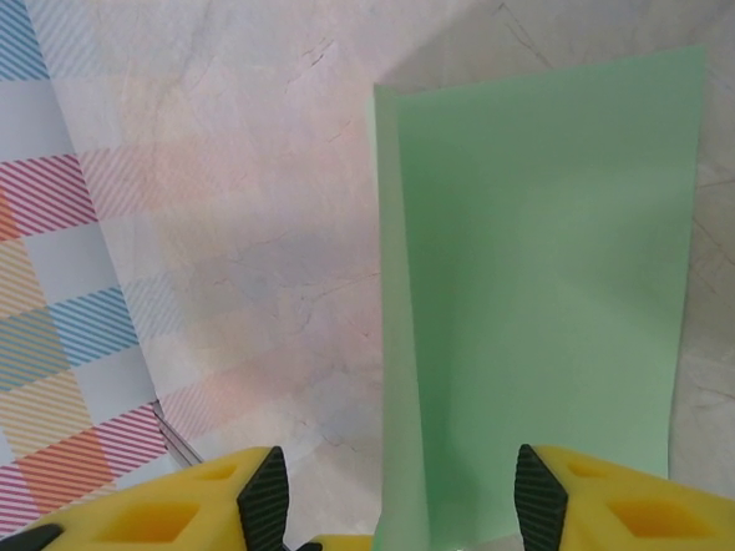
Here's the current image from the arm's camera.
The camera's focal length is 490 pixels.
1. Is the gripper lined up with the green sheet at <536, 210> to within 3.1 centimetres? Answer yes or no.
no
2. Would a 10 centimetres advance of the TCP along its approach vector fall short of the green sheet at <536, 210>? Answer yes or no.
no
